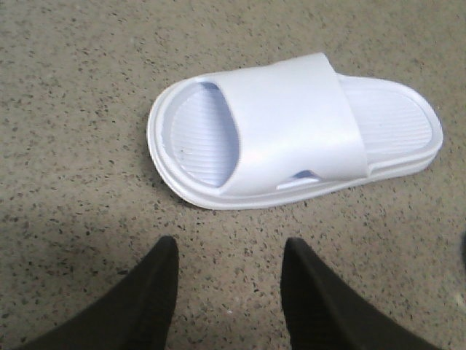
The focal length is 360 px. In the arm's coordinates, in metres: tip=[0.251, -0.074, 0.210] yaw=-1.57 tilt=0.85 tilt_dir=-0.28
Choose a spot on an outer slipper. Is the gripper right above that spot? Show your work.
Outer slipper: pixel (292, 130)
Going straight down, the gripper lands at: (172, 292)
Error right in the image ≈ 0.054 m
Error up in the image ≈ 0.088 m
Image right, in the arm's axes = (cos(yaw), sin(yaw)) = (cos(-1.57), sin(-1.57)) = (0.001, -1.000)
Image up, in the arm's axes = (-sin(yaw), cos(yaw)) = (1.000, 0.001)
Move = error right × image right + error up × image up = 0.054 × (0.001, -1.000) + 0.088 × (1.000, 0.001) = (0.088, -0.054) m
Target = tip + move = (0.251, -0.074) + (0.088, -0.054) = (0.339, -0.128) m
Length of the move = √(0.088² + (-0.054)²) = 0.103 m
Lined up (within 0.02 m)? 0.103 ≥ 0.02, so no
